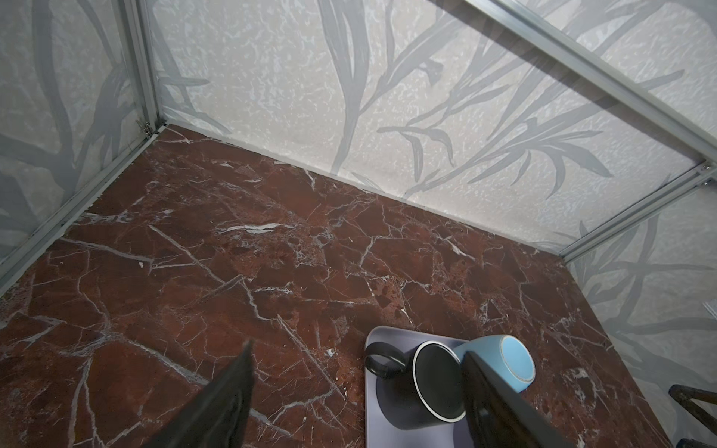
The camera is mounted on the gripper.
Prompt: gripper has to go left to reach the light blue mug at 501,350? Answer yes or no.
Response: no

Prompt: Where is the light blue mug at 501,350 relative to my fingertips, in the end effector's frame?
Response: 0.199 m right, 0.215 m down, 0.171 m forward

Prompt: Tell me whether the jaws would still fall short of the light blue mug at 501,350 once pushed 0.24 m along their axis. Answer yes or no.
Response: no

